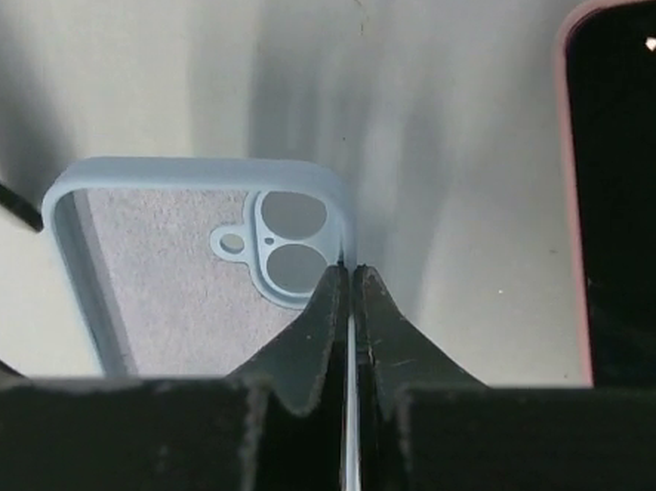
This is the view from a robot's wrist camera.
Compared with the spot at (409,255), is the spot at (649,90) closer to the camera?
yes
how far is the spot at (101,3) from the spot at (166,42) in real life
approximately 3.5 centimetres
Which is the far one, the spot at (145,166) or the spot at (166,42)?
the spot at (166,42)
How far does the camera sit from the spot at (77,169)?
approximately 14.9 centimetres
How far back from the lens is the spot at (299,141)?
approximately 19.5 centimetres
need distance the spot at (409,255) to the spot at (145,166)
approximately 8.7 centimetres
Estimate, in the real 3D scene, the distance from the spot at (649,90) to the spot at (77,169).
approximately 13.9 centimetres
